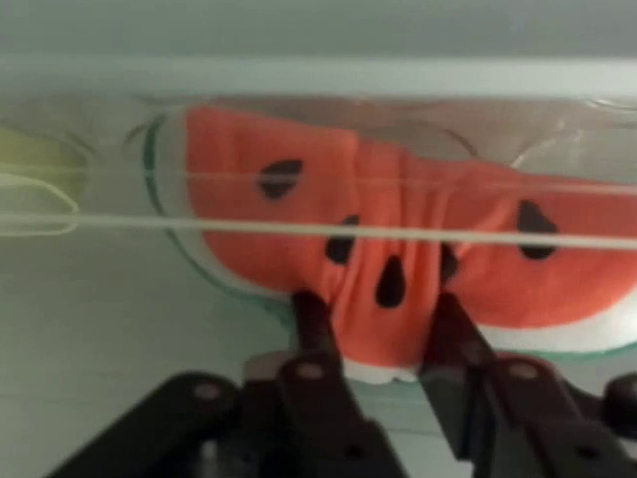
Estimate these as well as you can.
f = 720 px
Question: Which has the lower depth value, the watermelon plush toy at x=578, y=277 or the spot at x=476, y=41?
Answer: the spot at x=476, y=41

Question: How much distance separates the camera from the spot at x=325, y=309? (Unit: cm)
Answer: 15.7 cm

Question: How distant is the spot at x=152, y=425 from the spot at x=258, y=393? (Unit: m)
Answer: 0.024 m

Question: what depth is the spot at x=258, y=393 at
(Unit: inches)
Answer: 5.0 in

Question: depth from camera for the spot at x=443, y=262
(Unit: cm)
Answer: 16.2 cm

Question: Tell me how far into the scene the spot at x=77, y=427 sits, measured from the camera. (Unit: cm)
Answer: 20.8 cm

